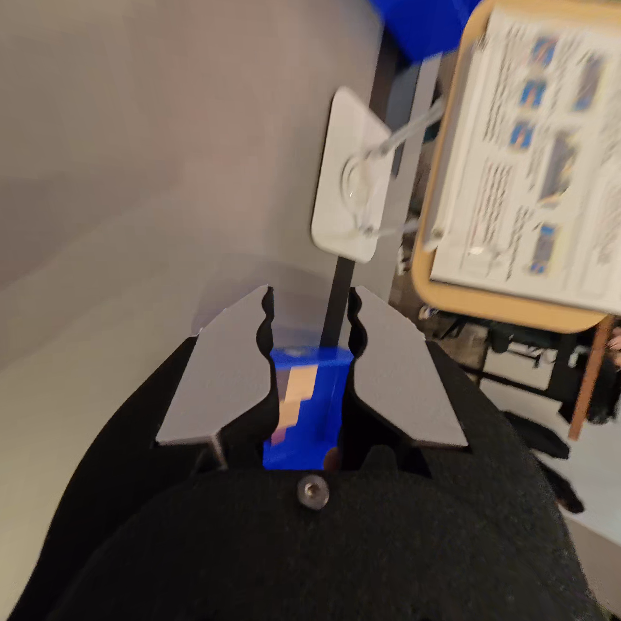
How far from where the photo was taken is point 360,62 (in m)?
0.398

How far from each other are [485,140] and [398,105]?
10.45 inches

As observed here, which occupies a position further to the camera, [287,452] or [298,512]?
[287,452]

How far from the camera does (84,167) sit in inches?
8.68

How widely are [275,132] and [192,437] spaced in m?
0.366

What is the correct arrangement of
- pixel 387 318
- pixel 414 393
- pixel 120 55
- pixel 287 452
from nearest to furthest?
pixel 414 393 < pixel 387 318 < pixel 120 55 < pixel 287 452

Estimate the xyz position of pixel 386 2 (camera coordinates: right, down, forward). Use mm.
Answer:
(110, -446, 383)

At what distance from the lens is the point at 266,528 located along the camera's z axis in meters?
0.044

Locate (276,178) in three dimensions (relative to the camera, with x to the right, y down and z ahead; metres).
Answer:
(-0.044, -0.171, 0.342)

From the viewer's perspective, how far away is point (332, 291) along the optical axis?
1.478 feet

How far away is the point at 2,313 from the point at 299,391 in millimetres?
296

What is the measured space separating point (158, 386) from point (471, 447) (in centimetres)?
8.1

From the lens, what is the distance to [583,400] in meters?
1.081

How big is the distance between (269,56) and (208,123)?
4.68 inches

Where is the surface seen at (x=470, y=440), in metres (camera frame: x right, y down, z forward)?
(0.038, 0.031, 0.062)

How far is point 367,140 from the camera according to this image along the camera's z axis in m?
0.435

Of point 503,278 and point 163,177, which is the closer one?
point 163,177

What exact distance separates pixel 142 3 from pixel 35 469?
1.363ft

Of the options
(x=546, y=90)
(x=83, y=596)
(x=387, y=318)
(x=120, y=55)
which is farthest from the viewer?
(x=546, y=90)

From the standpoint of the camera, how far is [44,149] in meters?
0.204

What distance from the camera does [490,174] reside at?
294 millimetres

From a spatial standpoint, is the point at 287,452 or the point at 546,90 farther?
the point at 287,452

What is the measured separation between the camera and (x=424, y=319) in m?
2.383
